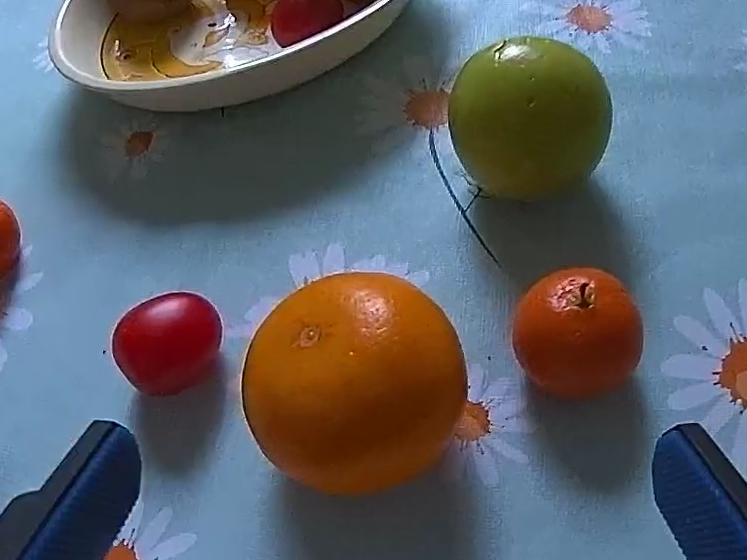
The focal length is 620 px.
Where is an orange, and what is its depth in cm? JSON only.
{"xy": [353, 384], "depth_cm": 13.1}
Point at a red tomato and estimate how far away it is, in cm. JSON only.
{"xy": [165, 343], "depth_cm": 16.8}
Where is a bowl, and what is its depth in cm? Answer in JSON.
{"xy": [209, 45], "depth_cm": 27.4}
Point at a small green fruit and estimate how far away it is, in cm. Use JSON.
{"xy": [531, 104], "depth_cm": 17.3}
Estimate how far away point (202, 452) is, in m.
0.171
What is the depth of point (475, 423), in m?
0.168
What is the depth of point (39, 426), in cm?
18.1
